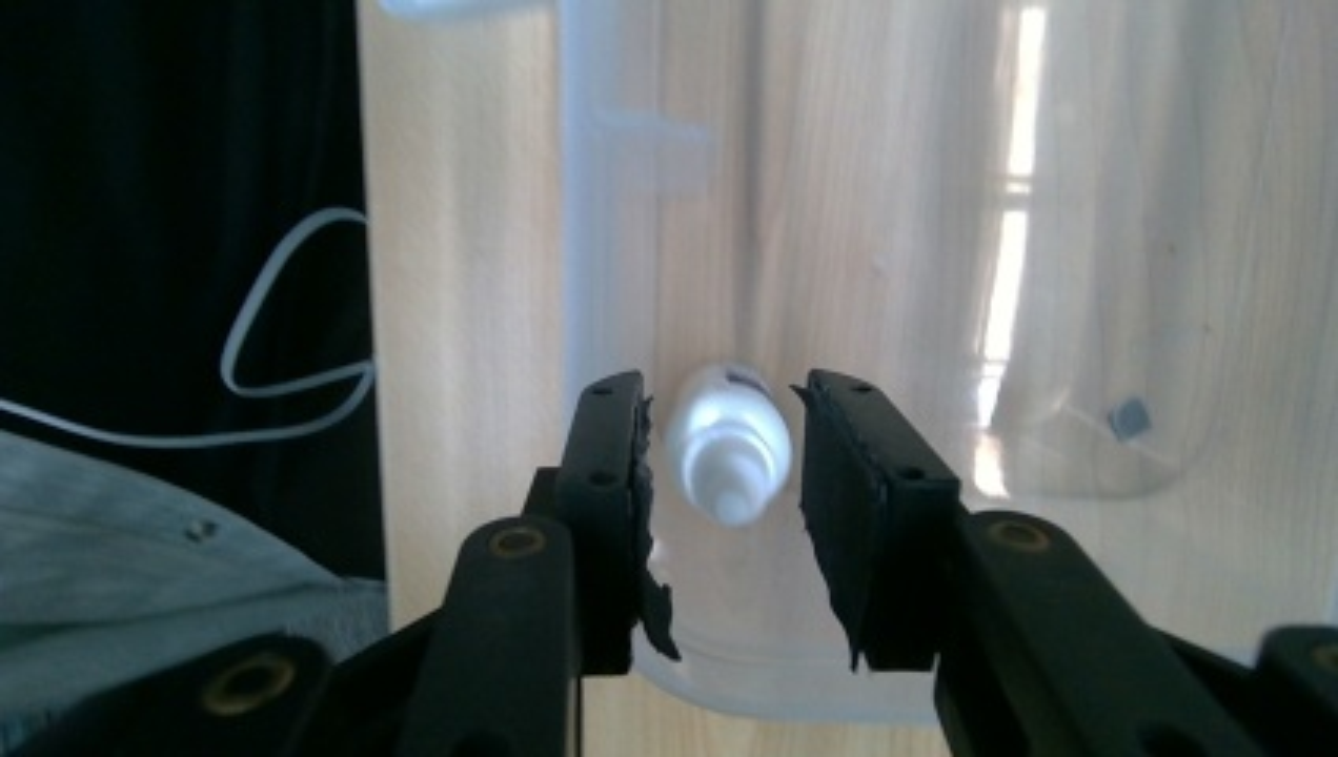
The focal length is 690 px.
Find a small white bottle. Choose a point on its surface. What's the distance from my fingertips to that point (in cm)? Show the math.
Where the fingertips would meet: at (721, 418), depth ≈ 11.2 cm
Small white bottle: at (727, 433), depth ≈ 15.1 cm
Forward = object depth - fingertip depth = 15.1 - 11.2 = 3.9 cm
Right of the fingertips ≈ 0.4 cm
Down from the fingertips ≈ 0.6 cm
Straight-line distance = √(forward² + right² + down²) = √(3.9² + 0.4² + 0.6²) = 4.0 cm
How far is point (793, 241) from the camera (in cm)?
20.4
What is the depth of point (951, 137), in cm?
19.7
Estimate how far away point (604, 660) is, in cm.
7.9
